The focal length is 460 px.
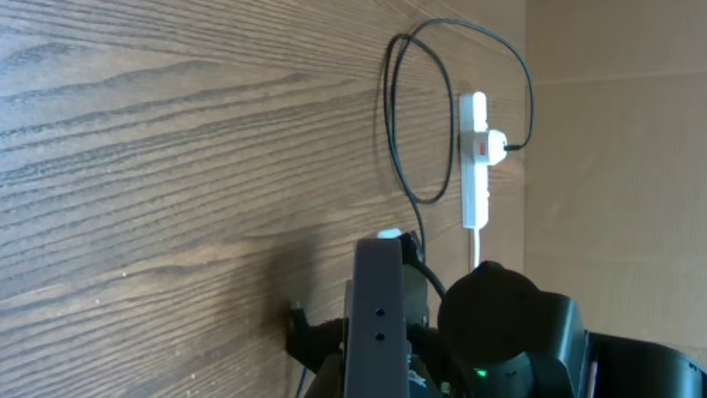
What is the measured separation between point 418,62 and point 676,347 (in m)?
0.832

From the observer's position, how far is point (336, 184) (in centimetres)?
43.0

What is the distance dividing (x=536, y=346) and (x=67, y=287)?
236 millimetres

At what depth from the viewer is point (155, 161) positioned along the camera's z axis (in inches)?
10.99

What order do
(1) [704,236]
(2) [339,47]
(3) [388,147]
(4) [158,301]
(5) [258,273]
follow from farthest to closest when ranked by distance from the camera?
(1) [704,236] > (3) [388,147] > (2) [339,47] > (5) [258,273] > (4) [158,301]

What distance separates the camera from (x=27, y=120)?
8.83 inches

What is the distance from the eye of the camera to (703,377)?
247 millimetres

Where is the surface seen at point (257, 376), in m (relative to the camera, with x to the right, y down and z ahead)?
(-0.073, 0.136, 0.352)

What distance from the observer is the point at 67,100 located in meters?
0.238

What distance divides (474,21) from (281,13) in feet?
1.471

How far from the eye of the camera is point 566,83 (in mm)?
942

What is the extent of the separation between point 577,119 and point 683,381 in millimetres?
805

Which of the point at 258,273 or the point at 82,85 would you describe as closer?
the point at 82,85

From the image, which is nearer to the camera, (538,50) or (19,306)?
(19,306)

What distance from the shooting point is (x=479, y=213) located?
2.287ft

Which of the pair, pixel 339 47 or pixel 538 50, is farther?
pixel 538 50

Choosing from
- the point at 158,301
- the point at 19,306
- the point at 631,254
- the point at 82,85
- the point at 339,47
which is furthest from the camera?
the point at 631,254

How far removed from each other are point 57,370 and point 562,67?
988mm

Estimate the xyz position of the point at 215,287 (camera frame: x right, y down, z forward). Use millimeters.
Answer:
(-94, 60, 317)

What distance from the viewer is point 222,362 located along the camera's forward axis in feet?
1.060

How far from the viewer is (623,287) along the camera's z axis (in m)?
0.938

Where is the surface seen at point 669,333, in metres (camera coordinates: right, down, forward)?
(0.660, 0.281, 0.900)

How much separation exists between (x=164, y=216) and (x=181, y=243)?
0.068ft
